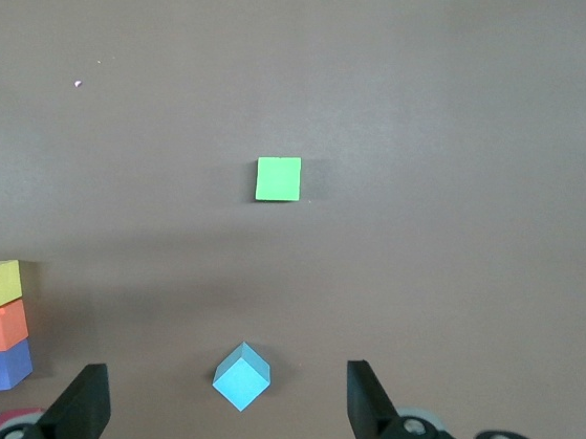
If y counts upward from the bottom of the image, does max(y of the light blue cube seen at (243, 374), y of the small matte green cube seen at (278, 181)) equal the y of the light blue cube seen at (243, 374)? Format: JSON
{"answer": "no"}
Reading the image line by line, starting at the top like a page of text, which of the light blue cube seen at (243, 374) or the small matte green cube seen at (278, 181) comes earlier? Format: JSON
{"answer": "the small matte green cube"}
